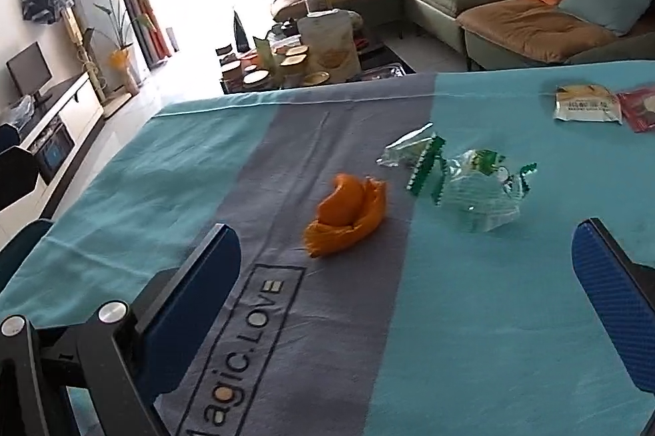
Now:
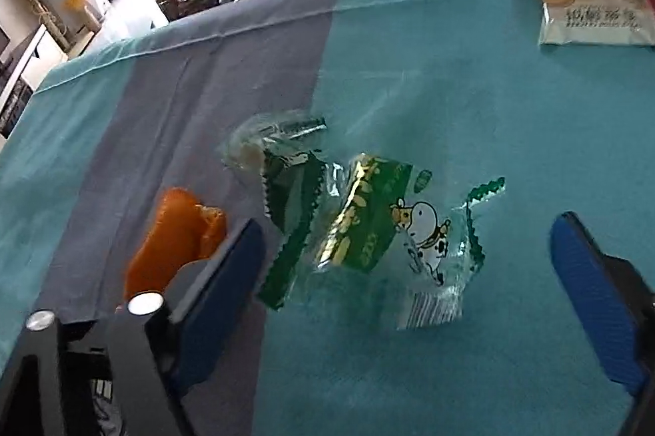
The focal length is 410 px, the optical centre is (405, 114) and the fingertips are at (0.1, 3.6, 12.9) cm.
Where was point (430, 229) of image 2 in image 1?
[506, 177]
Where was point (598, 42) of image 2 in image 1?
[585, 120]
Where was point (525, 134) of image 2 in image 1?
[545, 156]
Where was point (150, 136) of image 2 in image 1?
[303, 152]
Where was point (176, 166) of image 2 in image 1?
[333, 168]
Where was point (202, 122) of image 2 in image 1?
[348, 148]
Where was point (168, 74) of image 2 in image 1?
[312, 118]
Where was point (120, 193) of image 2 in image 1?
[282, 181]
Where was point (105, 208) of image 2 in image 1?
[268, 189]
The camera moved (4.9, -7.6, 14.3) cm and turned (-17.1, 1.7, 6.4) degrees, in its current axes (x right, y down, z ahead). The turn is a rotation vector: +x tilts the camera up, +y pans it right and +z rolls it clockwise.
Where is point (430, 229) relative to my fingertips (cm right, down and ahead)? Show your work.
Same point in image 1: (506, 177)
Lens distortion: small
With the camera's turn undone = (506, 177) rotated by (17.1, -1.7, -6.4) degrees = (493, 43)
Disparity in y = 43 - 229 = -186 px
Pixels from centre = 43 - 114 = -71 px
Depth = (focal length × move down - pixels from centre × move ahead) / disparity = (410 × (-7.6) - (-71) × 14.3) / (-186) = (-3116 - (-1015.3)) / (-186) = -2100.7 / (-186) = 11.3 cm
Right of the camera = (x - centre x) × depth / focal length = (430 - 405) × 11.3 / 410 = 0.7 cm
Down from the camera = (y - centre y) × depth / focal length = (229 - 114) × 11.3 / 410 = 3.2 cm
From the fingertips = (right, down, depth) - fingertips = (0.7, 3.2, 11.3) - (0.1, 3.6, 12.9) = (0.6, -0.4, -1.6) cm
Would closing now pinch that exact spot? yes
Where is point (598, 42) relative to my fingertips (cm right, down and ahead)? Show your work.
Same point in image 1: (585, 120)
Lens distortion: too large to triangulate
Depth by eye ≈ 17.7 cm
Right of the camera ≈ 9.2 cm
Down from the camera ≈ -3.4 cm
From the fingertips = (right, down, depth) - fingertips = (9.2, -3.4, 17.7) - (0.1, 3.6, 12.9) = (9.1, -7.0, 4.8) cm
Would closing now pinch that exact spot? no
